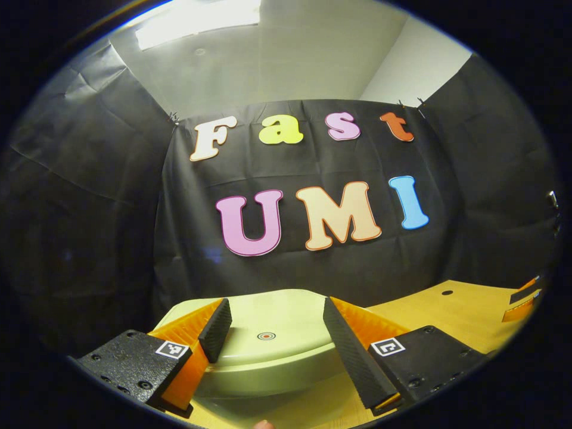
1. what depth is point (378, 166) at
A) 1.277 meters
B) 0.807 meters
B) 0.807 meters
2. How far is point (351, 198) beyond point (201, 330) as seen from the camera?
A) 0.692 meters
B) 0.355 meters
A) 0.692 meters
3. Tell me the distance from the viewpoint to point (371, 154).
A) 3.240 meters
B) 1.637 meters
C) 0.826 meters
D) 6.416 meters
C) 0.826 meters
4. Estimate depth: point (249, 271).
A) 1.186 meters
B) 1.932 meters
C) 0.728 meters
C) 0.728 meters
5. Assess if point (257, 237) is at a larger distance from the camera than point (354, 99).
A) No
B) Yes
A) No
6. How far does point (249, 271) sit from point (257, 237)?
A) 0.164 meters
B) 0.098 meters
A) 0.164 meters
